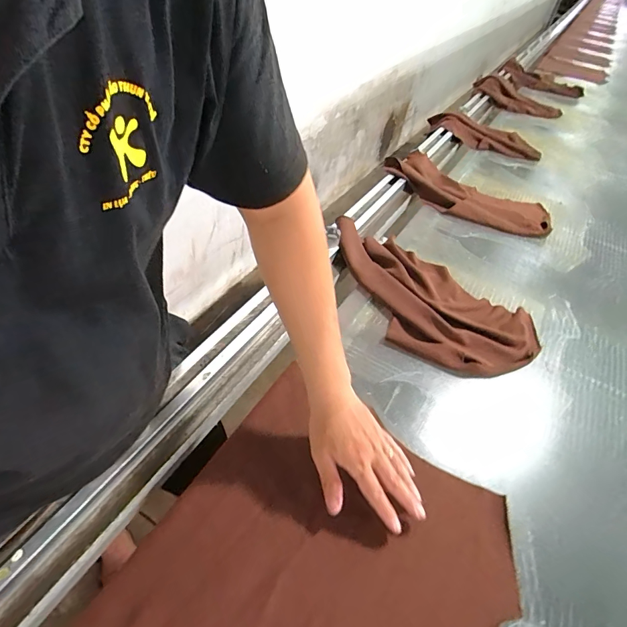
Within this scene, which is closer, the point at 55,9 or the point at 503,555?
the point at 55,9

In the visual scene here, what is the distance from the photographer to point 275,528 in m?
0.475

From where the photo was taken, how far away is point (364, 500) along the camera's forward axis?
46.9 cm

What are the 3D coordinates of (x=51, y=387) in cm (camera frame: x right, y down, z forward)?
(-18.4, 5.2, 27.9)

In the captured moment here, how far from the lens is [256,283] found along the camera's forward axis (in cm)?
174.5

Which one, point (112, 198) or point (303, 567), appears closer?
point (112, 198)

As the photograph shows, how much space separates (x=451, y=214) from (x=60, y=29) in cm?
98.0

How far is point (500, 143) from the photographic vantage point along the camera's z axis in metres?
1.291

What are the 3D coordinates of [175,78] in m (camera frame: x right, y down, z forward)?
(-0.087, -0.148, 0.250)

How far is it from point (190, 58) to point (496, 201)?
104.0 centimetres

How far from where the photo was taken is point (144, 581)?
1.387 ft

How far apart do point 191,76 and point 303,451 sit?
17.30 inches

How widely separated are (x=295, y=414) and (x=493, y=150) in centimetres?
119.6

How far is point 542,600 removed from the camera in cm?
44.1

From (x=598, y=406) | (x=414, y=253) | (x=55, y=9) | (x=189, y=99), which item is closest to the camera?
(x=55, y=9)

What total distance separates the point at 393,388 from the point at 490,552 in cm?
24.0

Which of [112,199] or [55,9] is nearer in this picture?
[55,9]

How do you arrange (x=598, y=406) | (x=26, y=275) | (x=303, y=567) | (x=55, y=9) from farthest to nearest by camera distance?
(x=598, y=406) → (x=303, y=567) → (x=26, y=275) → (x=55, y=9)

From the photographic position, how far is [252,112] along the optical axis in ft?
1.047

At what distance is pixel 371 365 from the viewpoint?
0.651 m

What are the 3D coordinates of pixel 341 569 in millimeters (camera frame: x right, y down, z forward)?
(33, 302, 468)

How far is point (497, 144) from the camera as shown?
1282mm

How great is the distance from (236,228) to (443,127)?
32.48 inches
